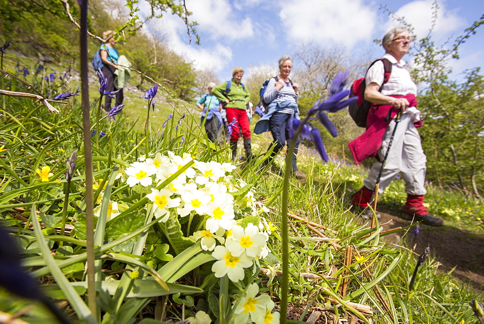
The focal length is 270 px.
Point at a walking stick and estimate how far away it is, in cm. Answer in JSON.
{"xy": [385, 160], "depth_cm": 215.3}
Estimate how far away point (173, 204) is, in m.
0.87
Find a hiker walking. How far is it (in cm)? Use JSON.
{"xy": [384, 131], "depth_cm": 237.2}
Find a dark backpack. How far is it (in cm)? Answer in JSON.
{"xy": [359, 91], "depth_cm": 255.0}
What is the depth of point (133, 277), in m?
0.80
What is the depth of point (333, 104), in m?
0.73
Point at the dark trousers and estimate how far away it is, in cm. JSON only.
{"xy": [281, 135], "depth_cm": 329.2}
